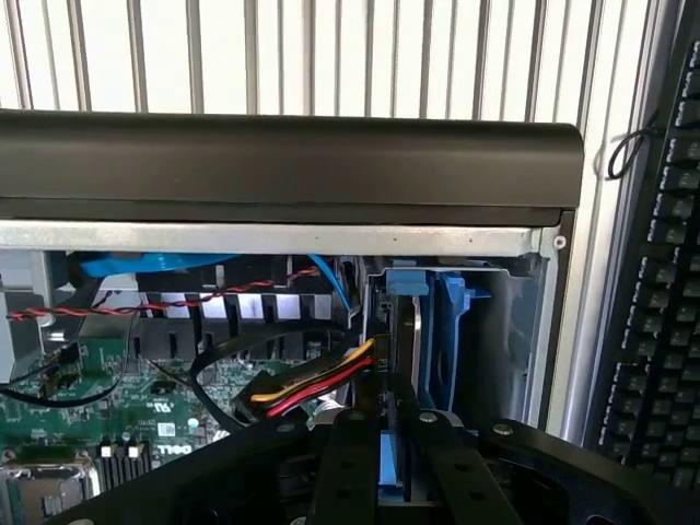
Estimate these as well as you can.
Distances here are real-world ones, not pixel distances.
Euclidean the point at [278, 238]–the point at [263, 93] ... 19.4 cm
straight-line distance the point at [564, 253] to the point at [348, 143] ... 9.1 cm
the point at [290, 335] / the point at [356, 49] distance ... 20.6 cm
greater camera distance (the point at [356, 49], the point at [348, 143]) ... The point at [356, 49]
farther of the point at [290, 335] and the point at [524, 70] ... The point at [524, 70]
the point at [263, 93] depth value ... 30.9 cm
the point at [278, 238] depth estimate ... 15.6 cm
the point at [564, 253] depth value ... 16.1 cm
